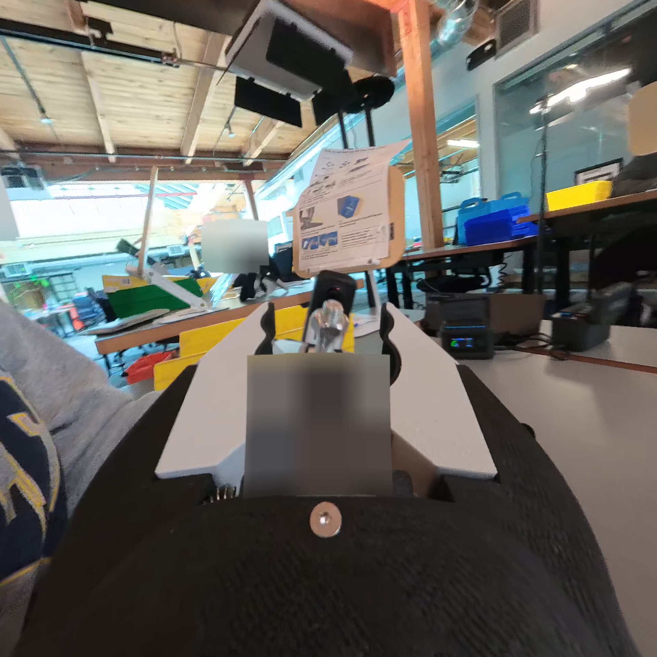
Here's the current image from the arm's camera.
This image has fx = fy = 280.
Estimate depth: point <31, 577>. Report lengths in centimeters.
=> Approx. 17.5 centimeters.
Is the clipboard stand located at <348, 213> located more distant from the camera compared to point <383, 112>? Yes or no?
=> No.
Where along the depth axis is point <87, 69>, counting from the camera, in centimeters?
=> Approx. 292.4 centimeters.
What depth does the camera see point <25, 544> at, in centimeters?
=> Approx. 17.9 centimeters.
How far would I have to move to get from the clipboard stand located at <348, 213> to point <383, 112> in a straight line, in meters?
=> Approx. 4.841 meters.
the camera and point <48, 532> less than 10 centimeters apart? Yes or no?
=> No.
